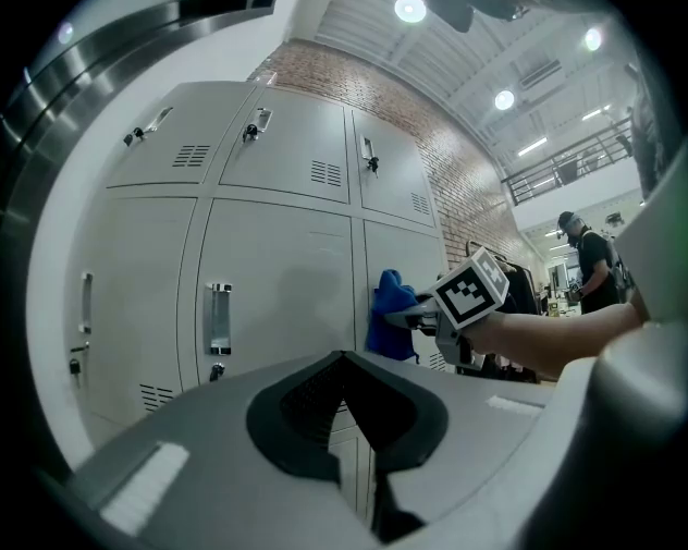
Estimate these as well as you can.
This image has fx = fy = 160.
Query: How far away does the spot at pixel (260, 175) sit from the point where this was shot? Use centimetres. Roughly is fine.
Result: approx. 27 cm
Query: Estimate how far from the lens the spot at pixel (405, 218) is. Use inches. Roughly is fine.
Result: approx. 16 in
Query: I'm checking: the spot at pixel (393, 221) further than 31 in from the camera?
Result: no
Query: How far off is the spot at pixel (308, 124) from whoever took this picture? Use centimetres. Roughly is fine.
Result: approx. 34 cm
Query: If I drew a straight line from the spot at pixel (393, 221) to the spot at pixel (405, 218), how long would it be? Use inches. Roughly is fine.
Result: approx. 2 in
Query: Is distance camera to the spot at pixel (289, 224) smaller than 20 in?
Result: yes
